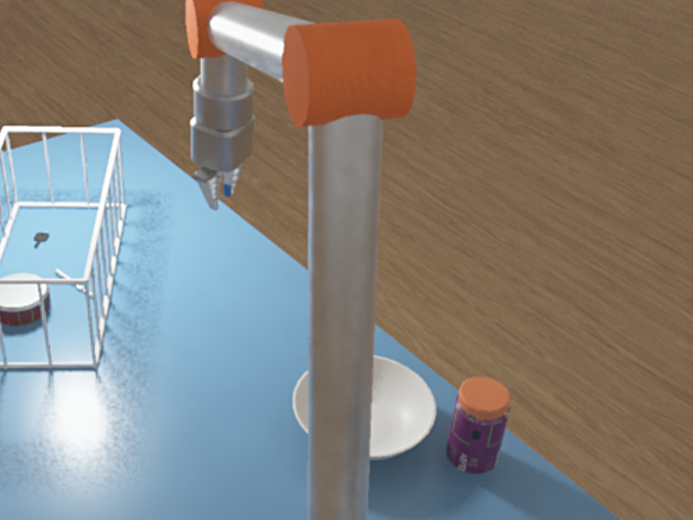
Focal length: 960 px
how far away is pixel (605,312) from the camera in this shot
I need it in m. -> 2.45 metres
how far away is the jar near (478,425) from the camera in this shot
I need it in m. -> 1.13 metres
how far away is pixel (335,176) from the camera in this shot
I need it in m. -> 0.64 metres
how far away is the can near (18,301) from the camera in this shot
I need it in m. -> 1.33 metres
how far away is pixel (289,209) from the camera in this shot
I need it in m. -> 2.72 metres
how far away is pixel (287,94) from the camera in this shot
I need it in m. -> 0.65 metres
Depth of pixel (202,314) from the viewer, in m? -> 1.39 metres
